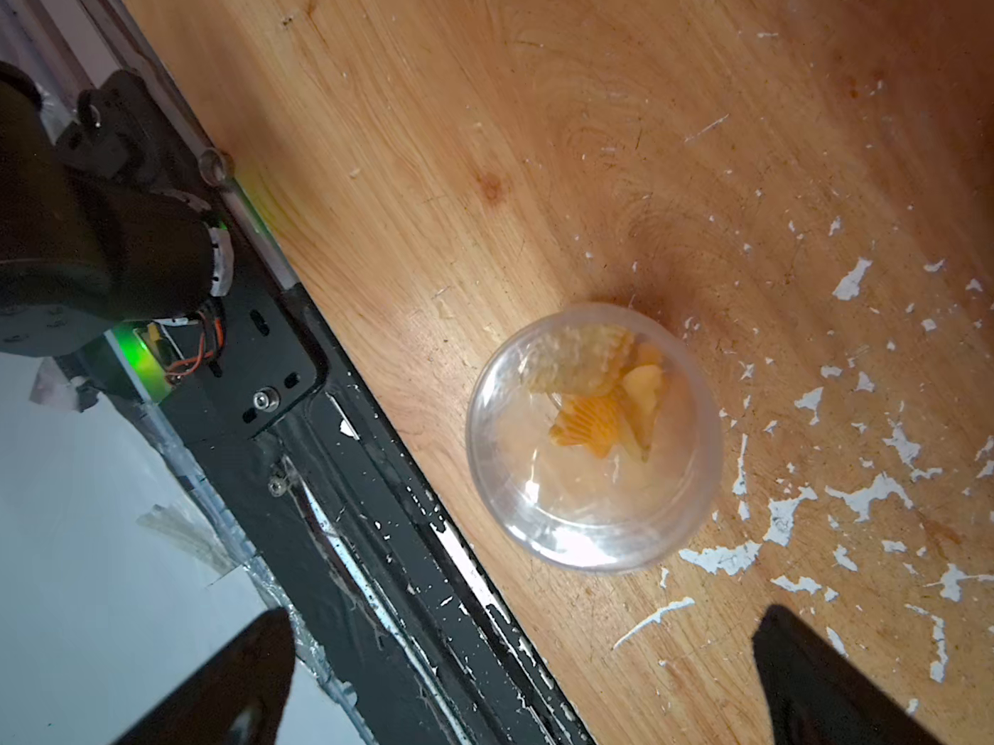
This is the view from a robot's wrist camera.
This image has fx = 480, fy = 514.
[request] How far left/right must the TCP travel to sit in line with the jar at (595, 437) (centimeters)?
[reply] Right by 1.6 centimeters.
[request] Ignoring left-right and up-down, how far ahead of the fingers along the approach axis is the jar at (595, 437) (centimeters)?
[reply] Approximately 3.5 centimeters.
